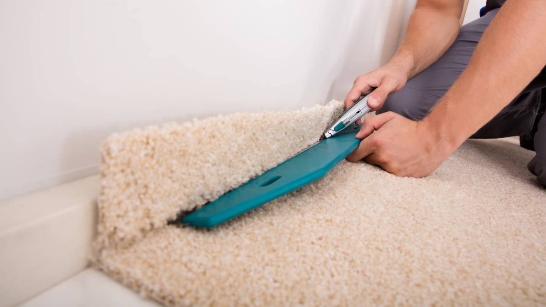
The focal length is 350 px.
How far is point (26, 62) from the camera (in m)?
0.333
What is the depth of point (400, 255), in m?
0.379
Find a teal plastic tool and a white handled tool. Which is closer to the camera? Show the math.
Teal plastic tool: pixel (278, 180), depth ≈ 43.2 cm
White handled tool: pixel (350, 116), depth ≈ 62.5 cm
Depths: 43.2 < 62.5
Answer: teal plastic tool
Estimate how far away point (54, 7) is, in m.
0.338
